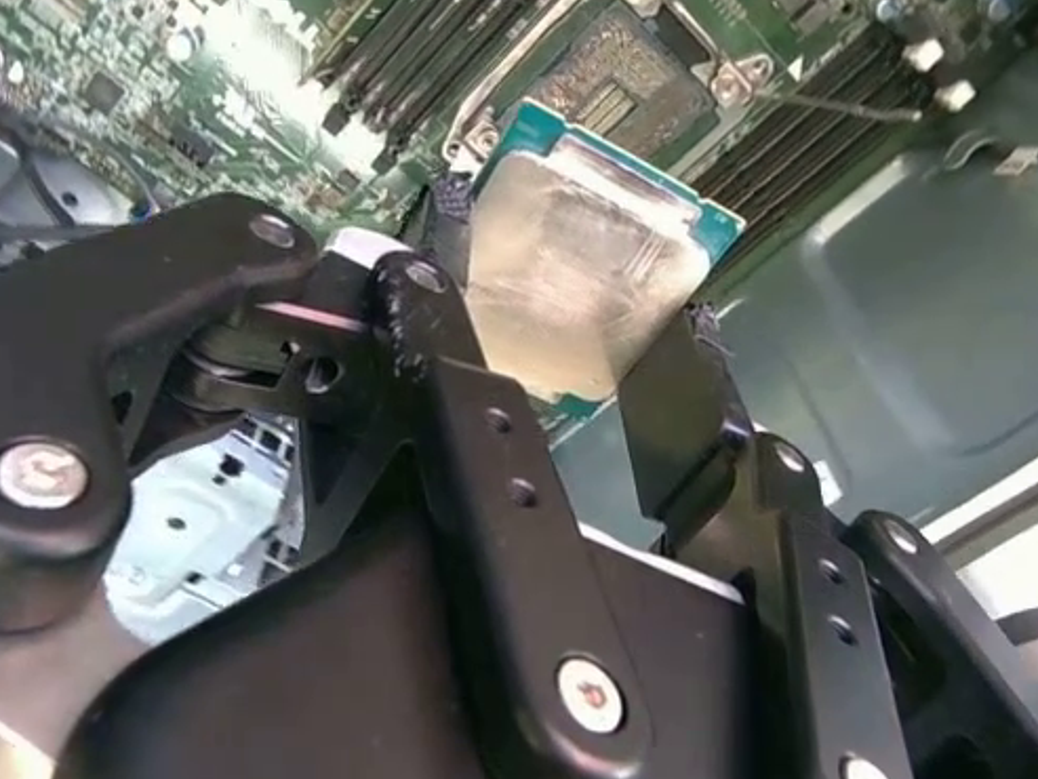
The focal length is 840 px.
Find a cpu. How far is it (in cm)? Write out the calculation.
Position in the image: (582, 238)
Opposite edges: (472, 211), (664, 325)
Apparent size = √((664 − 472)² + (325 − 211)²) = 223 px
True size ≈ 4.0 cm
Depth = focal length × true size / apparent size = 840 × 4.0 / 223 = 15.1 cm
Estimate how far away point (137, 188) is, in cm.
30.4
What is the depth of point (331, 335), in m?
0.103
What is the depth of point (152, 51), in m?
0.277
